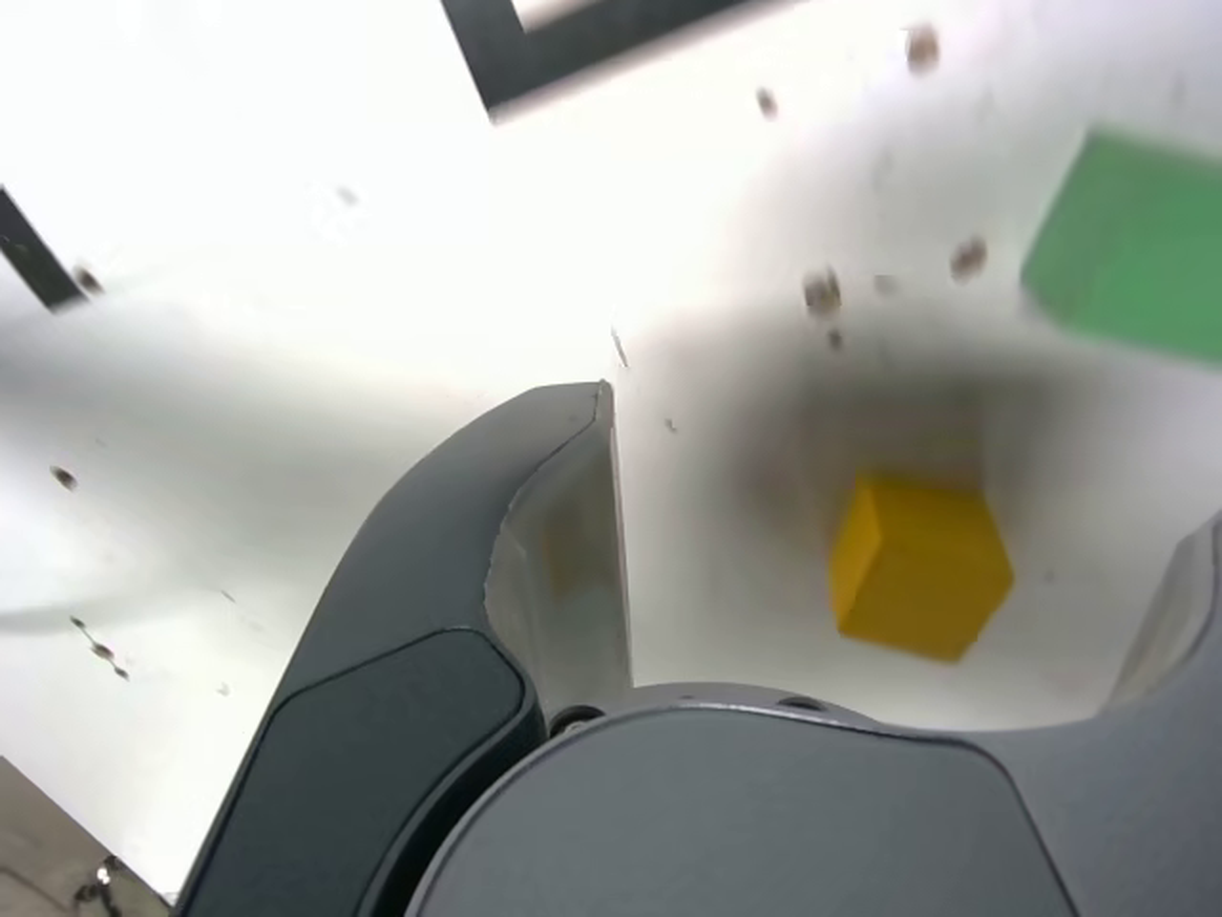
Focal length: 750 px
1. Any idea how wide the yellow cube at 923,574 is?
around 5.6 centimeters
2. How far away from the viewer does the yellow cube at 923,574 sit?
around 22.1 centimeters
